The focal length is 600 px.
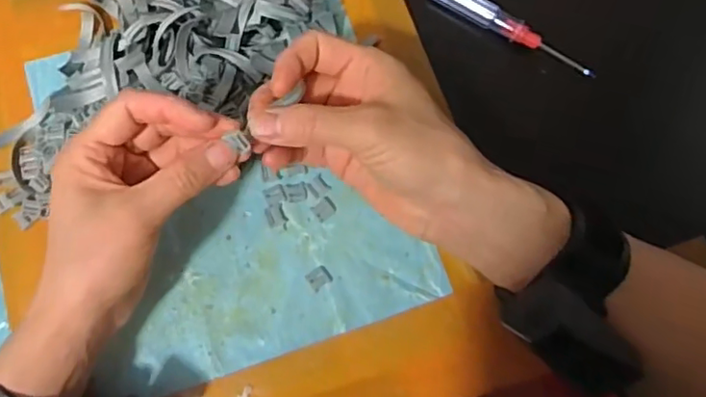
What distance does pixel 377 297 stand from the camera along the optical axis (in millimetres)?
370

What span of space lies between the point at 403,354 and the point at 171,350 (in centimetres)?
13.9

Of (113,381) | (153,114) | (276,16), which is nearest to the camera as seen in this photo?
(153,114)

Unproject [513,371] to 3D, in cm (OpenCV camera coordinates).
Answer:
(8.9, 9.8, 36.0)

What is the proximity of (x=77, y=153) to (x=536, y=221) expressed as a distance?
0.231 metres

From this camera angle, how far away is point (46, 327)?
0.274m

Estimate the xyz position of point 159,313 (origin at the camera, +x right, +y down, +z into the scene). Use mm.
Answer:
(-117, 70, 353)

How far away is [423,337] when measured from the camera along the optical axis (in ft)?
1.220

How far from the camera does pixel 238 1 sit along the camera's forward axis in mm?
367

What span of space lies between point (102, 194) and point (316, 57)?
0.435 ft

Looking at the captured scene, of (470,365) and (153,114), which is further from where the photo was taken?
(470,365)

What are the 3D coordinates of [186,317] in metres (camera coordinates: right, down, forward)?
(-0.101, 0.072, 0.354)

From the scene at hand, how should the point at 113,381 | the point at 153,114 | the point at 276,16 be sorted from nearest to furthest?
the point at 153,114
the point at 113,381
the point at 276,16

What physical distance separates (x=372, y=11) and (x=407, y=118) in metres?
0.147

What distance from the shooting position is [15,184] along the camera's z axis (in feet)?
1.173

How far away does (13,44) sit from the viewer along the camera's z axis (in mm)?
381

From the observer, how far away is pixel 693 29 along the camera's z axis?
526mm

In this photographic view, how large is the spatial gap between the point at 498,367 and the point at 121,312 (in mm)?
215

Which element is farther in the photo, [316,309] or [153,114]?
[316,309]

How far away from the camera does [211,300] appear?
35.9 cm

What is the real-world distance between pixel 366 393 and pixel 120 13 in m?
0.289

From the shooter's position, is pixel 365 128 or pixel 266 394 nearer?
pixel 365 128

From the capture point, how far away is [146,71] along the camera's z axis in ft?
1.233
